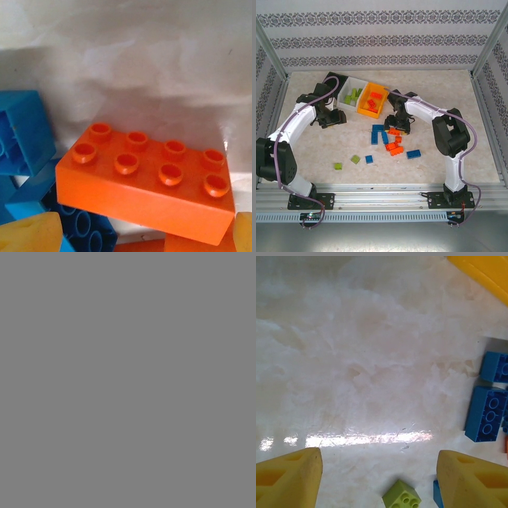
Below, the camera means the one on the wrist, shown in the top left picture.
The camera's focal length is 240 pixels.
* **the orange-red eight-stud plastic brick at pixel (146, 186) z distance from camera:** 8cm
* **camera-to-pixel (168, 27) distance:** 8cm
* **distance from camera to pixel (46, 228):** 8cm
